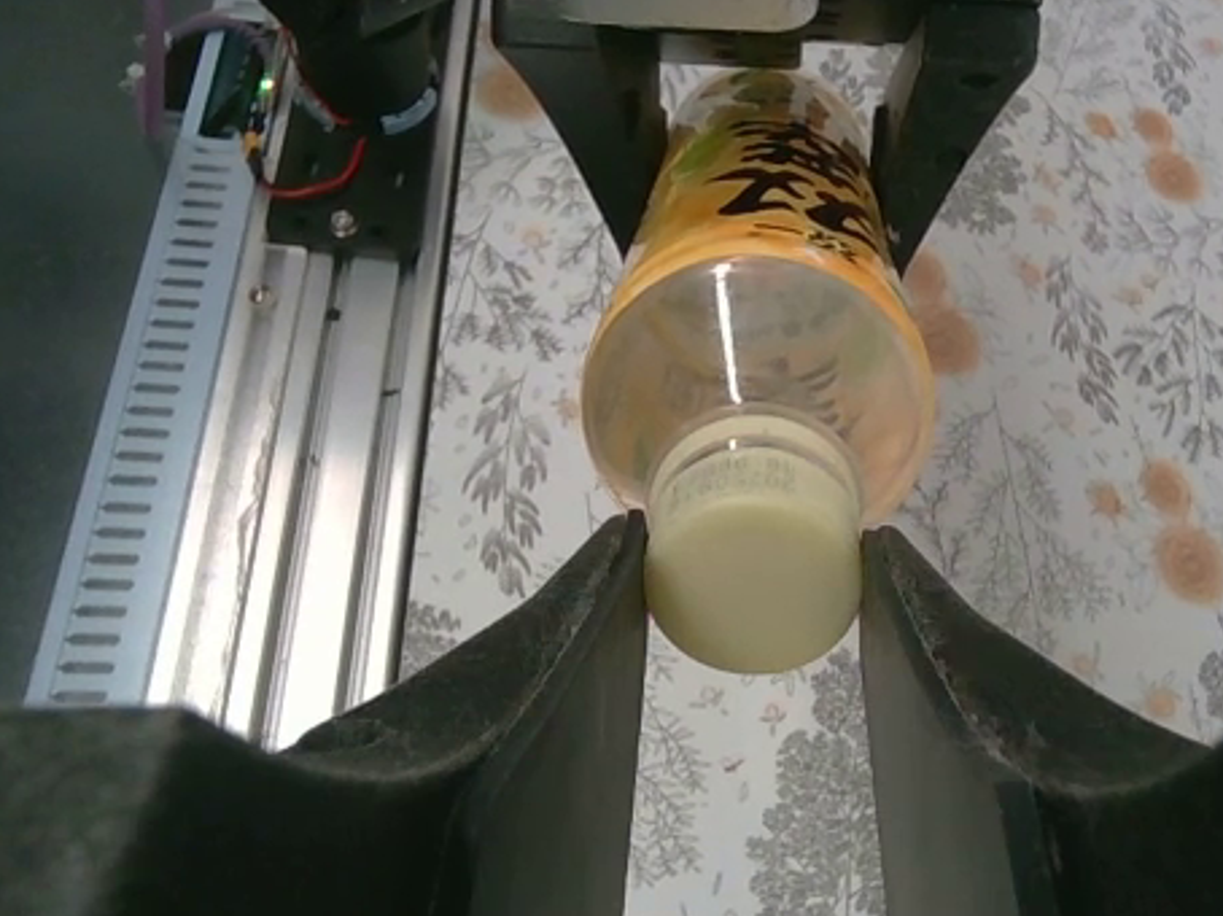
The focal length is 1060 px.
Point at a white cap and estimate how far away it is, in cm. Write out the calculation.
Pixel: (752, 494)
Edges: (748, 672), (757, 416)
Apparent size = sqrt((757 - 748)^2 + (672 - 416)^2) = 256 px
Physical size ≈ 3.5 cm
Distance = focal length * physical size / apparent size = 1060 * 3.5 / 256 = 14.5 cm
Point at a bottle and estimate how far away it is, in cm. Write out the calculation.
Pixel: (758, 386)
Edges: (606, 312), (930, 436)
Apparent size = sqrt((930 - 606)^2 + (436 - 312)^2) = 347 px
Physical size ≈ 5.9 cm
Distance = focal length * physical size / apparent size = 1060 * 5.9 / 347 = 18.0 cm
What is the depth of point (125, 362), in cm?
46.1
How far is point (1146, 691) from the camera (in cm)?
50.3
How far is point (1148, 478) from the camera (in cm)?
55.9
